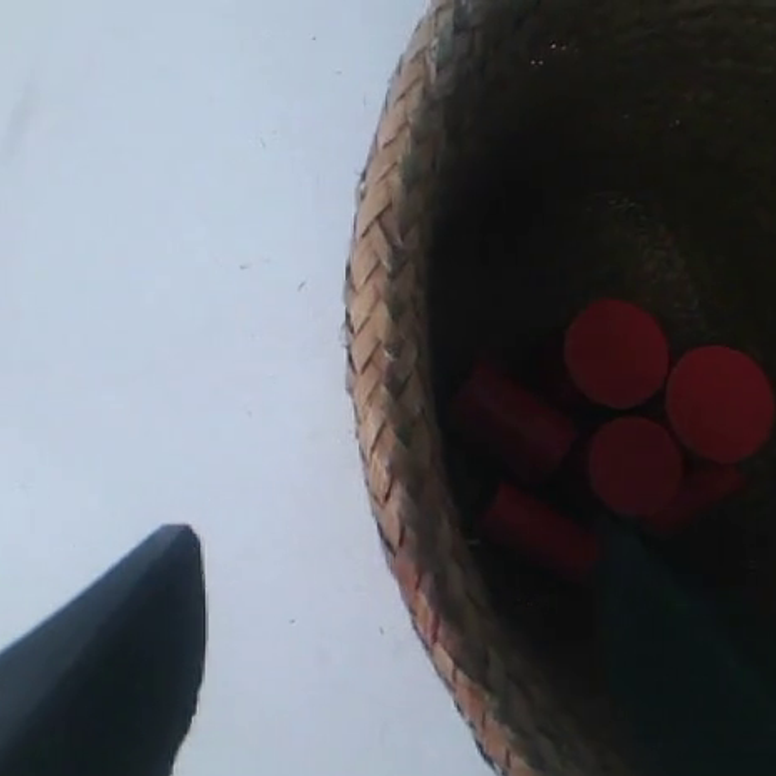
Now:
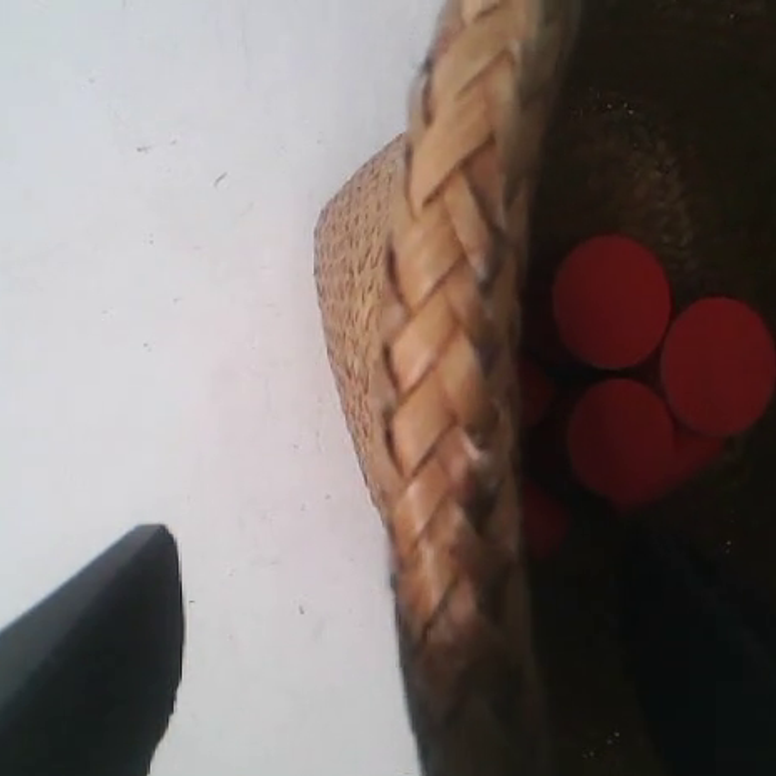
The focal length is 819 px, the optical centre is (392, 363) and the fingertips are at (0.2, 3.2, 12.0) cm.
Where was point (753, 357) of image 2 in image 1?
[749, 392]
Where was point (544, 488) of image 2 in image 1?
[575, 519]
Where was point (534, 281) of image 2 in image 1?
[549, 339]
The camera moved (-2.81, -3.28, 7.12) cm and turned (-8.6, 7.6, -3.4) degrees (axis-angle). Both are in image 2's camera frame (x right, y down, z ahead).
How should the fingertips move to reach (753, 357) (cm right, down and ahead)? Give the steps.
Same point in image 1: (749, 392)
Lens distortion: small
With the camera's turn undone = (749, 392) rotated by (8.6, -7.6, 3.4) degrees = (629, 287)
Parallax in x = 629 − 753 = -124 px
Pixels from centre = 629 − 392 = 237 px
Depth = (focal length × move right − pixels from centre × move ahead) ÷ parallax = (819 × (-2.81) − 237 × 7.12) ÷ (-124) = (-2301.39 − 1687.44) ÷ (-124) = -3988.83 ÷ (-124) = 32.2 cm
Right of the camera ≈ 14.0 cm
Down from the camera ≈ -0.2 cm
Offset = (right, down, depth) − fingertips = (14.0, -0.2, 32.2) − (0.2, 3.2, 12.0) = (13.8, -3.4, 20.2) cm
Would the fingertips close on that exact spot? no
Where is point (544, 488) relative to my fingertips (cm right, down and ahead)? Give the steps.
Same point in image 1: (575, 519)
Lens distortion: small
With the camera's turn undone = (575, 519) rotated by (8.6, -7.6, 3.4) degrees = (456, 399)
Parallax in y = 399 − 488 = -89 px
Pixels from centre = 399 − 363 = 36 px
Depth = (focal length × move down − pixels from centre × move ahead) ÷ parallax = (819 × (-3.28) − 36 × 7.12) ÷ (-89) = (-2686.32 − 256.32) ÷ (-89) = -2942.64 ÷ (-89) = 33.1 cm
Right of the camera = (x − centre x) × depth ÷ focal length = (544 − 392) × 33.1 ÷ 819 = 6.1 cm
Down from the camera = (y − centre y) × depth ÷ focal length = (488 − 363) × 33.1 ÷ 819 = 5.1 cm
Offset = (right, down, depth) − fingertips = (6.1, 5.1, 33.1) − (0.2, 3.2, 12.0) = (5.9, 1.9, 21.1) cm
Would the fingertips close on that exact spot? no
